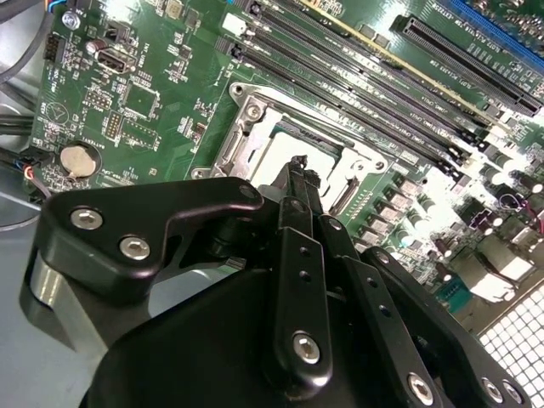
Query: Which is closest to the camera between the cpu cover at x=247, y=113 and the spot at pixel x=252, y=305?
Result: spot at pixel x=252, y=305
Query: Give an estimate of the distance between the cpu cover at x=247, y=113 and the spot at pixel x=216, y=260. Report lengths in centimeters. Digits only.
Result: 9.8
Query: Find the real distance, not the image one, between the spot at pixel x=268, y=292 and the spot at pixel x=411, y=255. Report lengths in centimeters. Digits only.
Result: 18.5
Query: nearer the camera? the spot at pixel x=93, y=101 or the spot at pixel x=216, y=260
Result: spot at pixel x=216, y=260
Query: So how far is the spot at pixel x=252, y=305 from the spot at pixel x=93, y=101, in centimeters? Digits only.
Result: 16.2
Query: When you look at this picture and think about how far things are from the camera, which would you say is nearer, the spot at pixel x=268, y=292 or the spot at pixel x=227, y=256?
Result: spot at pixel x=268, y=292
